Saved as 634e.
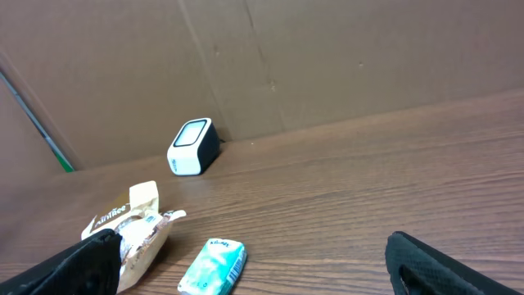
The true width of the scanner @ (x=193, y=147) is 14.0 centimeters.
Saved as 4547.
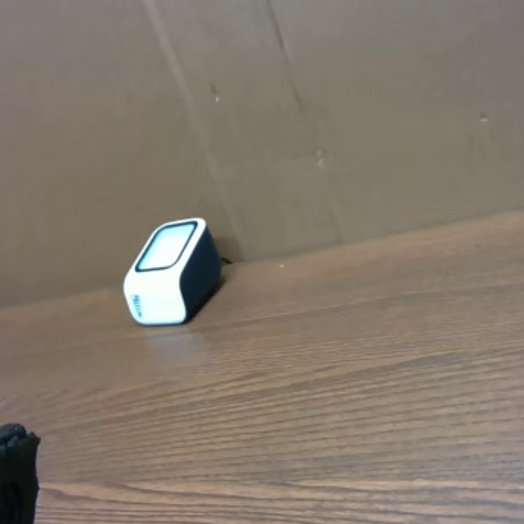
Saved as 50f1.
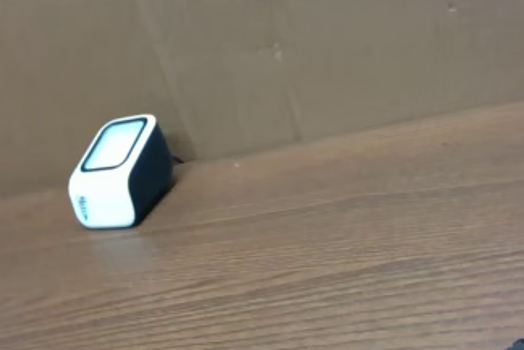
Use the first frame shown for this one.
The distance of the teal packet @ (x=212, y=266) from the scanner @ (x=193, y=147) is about 31.8 centimeters.
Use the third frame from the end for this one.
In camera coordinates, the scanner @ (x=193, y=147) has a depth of 57.7 centimeters.
